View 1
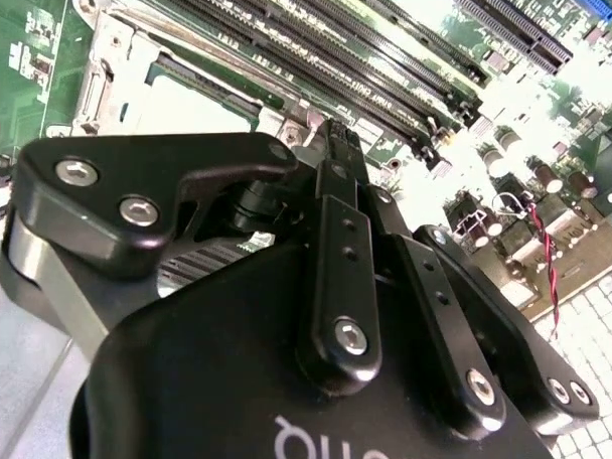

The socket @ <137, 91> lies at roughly 142mm from the camera.
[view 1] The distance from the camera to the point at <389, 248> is 108mm.
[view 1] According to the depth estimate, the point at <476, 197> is 177mm from the camera.
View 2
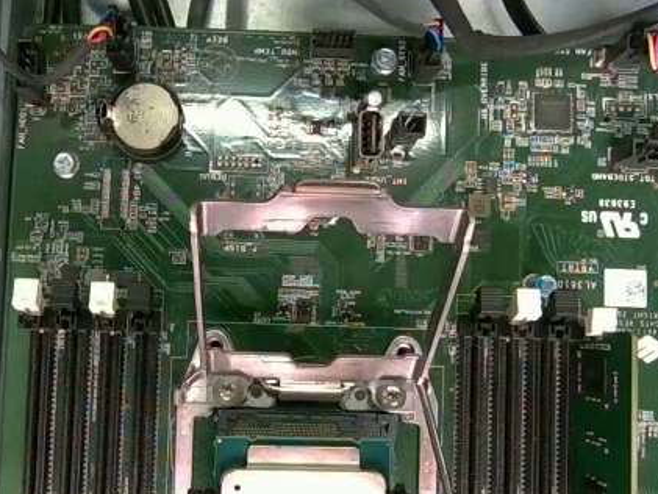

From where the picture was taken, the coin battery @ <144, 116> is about 179mm away.
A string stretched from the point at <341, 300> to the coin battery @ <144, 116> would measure 79mm.
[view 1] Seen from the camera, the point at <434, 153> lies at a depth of 148mm.
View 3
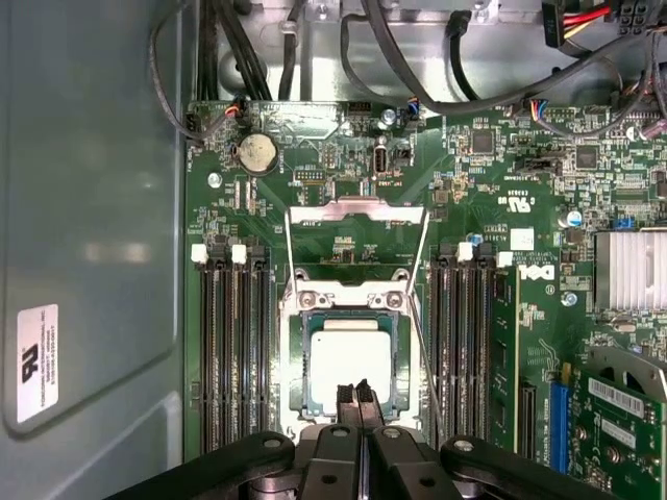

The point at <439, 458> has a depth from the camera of 105mm.
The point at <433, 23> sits 239mm from the camera.
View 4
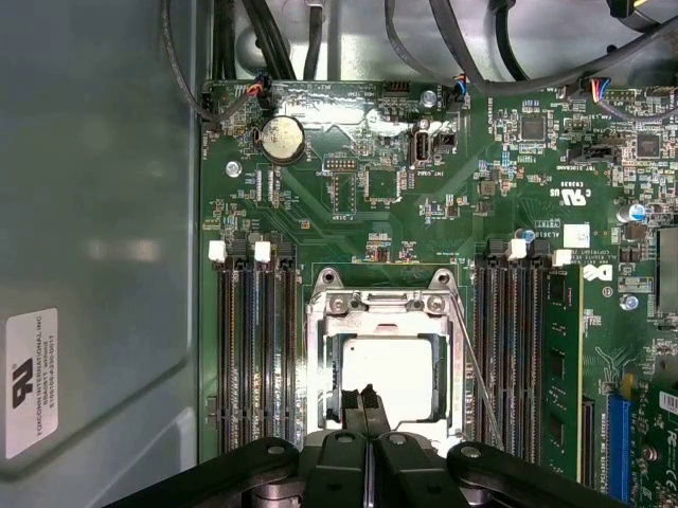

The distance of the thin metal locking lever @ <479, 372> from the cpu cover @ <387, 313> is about 54mm.
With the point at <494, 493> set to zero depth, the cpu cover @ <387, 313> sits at 98mm.
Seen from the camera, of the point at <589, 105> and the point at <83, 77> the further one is the point at <589, 105>.
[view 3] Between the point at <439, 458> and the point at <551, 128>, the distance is 179mm.
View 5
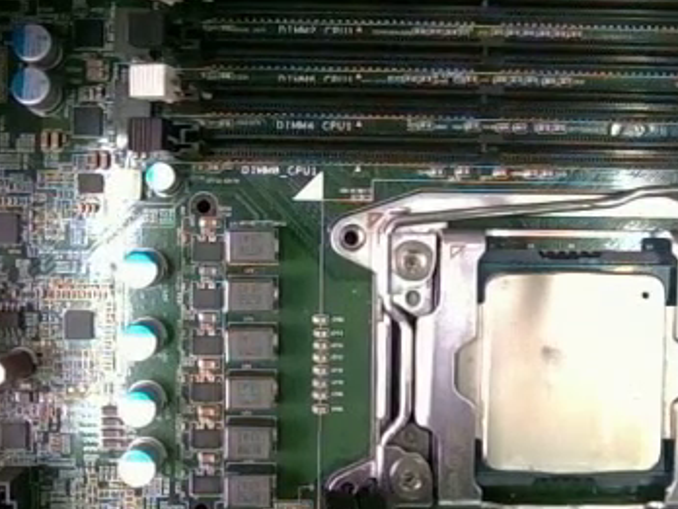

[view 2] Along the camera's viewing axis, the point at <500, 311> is 173mm out.
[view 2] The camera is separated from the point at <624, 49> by 196mm.
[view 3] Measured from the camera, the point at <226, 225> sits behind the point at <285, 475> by 126mm.
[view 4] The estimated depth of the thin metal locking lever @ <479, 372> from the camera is 202mm.
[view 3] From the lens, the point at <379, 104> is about 226mm away.
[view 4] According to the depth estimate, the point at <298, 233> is 204mm from the camera.
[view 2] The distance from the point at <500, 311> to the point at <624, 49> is 89mm.
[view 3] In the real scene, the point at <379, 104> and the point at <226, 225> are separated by 107mm, point to point.
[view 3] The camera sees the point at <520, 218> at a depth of 226mm.
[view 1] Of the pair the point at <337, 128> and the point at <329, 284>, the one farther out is the point at <337, 128>.
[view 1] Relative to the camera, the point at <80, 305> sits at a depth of 69mm.
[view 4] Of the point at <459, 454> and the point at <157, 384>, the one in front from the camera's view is the point at <459, 454>.
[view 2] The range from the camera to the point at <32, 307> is 157mm.
